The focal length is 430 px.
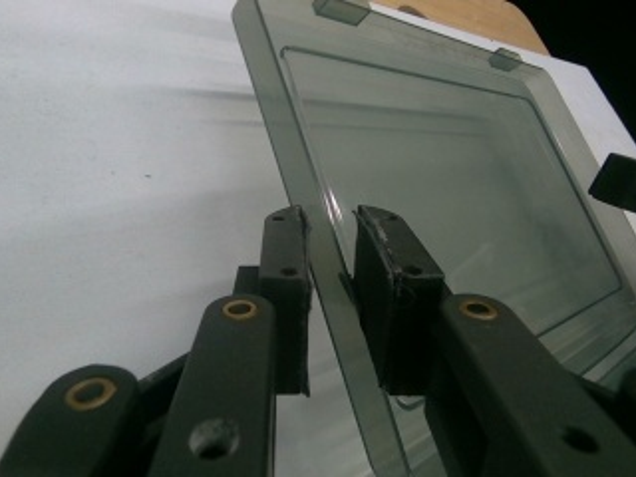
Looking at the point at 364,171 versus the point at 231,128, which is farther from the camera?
the point at 364,171

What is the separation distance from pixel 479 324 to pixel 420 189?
0.127m

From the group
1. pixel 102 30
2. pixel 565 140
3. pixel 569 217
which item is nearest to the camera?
pixel 102 30

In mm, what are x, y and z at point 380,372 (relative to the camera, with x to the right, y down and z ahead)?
(12, 26, 85)

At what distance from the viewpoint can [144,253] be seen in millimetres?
112

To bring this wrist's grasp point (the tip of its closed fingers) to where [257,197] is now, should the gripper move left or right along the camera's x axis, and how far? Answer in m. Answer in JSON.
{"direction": "left", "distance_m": 0.021}

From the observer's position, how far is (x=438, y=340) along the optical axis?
0.246 feet

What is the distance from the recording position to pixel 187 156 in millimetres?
133

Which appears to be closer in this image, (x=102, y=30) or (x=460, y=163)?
(x=102, y=30)

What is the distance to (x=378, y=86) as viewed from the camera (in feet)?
0.695

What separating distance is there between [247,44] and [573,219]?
0.228 meters

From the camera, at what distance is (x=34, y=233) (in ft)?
0.322

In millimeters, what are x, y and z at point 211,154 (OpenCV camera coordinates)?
(-35, -28, 139)

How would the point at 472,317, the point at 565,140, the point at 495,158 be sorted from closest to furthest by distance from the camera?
the point at 472,317
the point at 495,158
the point at 565,140

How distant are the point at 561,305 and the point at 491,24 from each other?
1.015 ft

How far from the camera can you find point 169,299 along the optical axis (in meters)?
0.112

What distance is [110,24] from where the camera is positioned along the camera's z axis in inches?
5.37

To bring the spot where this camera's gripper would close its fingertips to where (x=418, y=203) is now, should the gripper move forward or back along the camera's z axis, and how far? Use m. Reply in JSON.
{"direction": "forward", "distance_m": 0.073}

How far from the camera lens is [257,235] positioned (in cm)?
13.6

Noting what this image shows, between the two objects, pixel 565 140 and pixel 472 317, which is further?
pixel 565 140

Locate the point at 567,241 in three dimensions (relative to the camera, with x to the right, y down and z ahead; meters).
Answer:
(0.145, 0.002, 0.262)

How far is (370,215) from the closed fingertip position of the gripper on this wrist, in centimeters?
1.9

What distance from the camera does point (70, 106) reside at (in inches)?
4.60

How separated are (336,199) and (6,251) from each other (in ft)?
0.331

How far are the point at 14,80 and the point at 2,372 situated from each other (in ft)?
0.253

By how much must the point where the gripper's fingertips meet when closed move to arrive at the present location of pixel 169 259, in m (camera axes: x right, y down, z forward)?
(-0.042, -0.002, 0.002)

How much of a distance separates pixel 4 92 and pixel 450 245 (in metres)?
0.166
